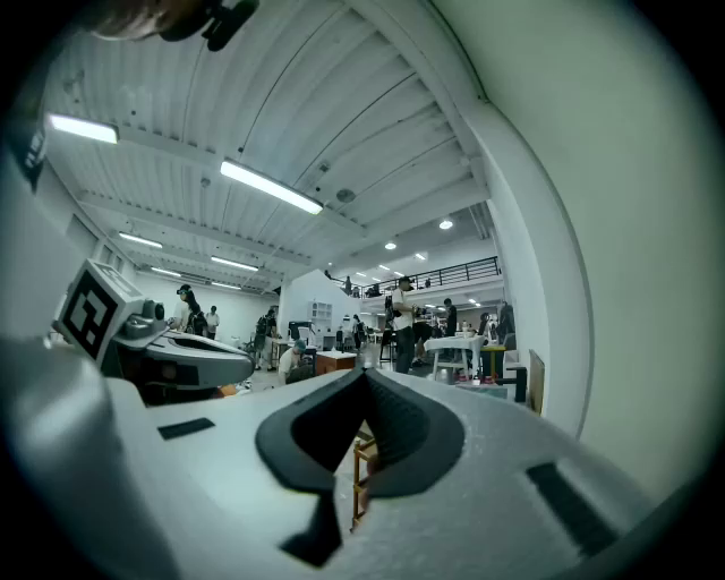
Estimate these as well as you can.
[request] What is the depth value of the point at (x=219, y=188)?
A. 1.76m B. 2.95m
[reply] A. 1.76m
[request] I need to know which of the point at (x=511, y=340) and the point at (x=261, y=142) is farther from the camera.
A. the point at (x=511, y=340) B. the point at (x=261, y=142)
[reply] A. the point at (x=511, y=340)
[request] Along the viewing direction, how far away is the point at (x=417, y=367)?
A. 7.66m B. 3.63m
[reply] B. 3.63m
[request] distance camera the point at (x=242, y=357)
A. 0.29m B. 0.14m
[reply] B. 0.14m
